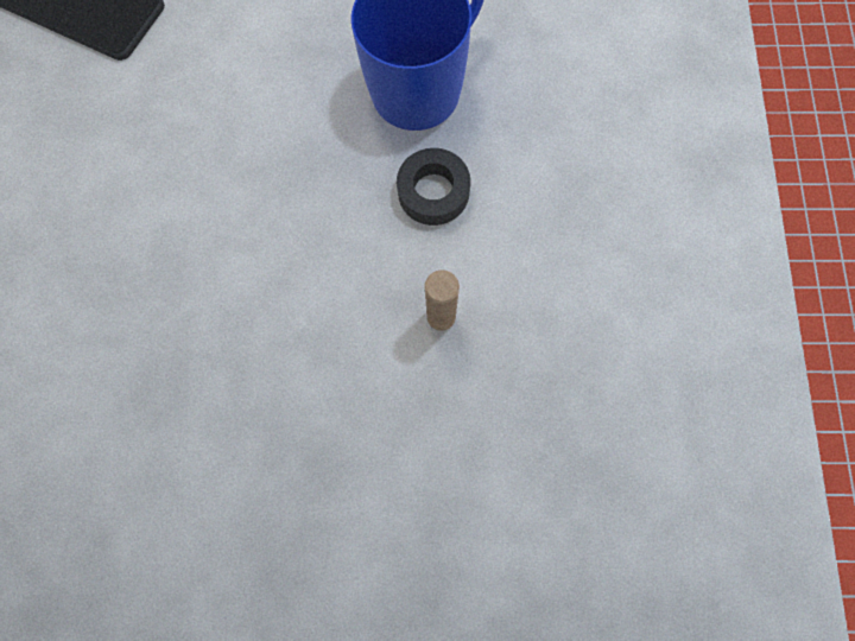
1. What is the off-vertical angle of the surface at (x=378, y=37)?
4 degrees
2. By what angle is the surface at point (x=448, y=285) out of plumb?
90 degrees
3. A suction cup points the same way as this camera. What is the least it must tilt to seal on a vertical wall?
76 degrees
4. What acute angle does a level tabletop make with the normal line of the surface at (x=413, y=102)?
3 degrees
